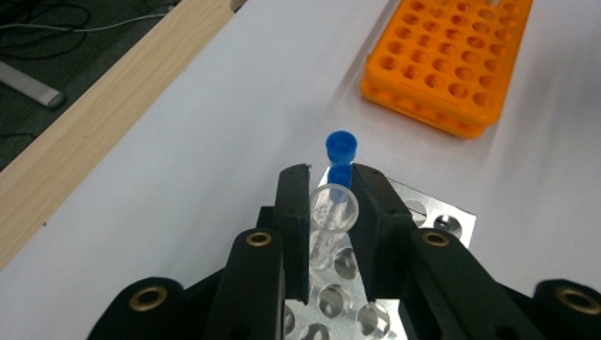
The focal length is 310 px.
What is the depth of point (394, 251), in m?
0.079
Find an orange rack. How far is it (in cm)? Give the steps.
Position in the image: (441, 60)
Edges: (381, 36), (511, 73)
Apparent span = sqrt((511 - 381)**2 + (73 - 36)**2) = 135 px
Real span ~ 12.4 cm
Distance from the camera = focal length * real span / apparent span = 310 * 12.4 / 135 = 28.5 cm
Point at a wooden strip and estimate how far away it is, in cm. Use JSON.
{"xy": [51, 167], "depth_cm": 31.4}
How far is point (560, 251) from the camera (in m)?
0.261
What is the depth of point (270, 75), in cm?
33.8
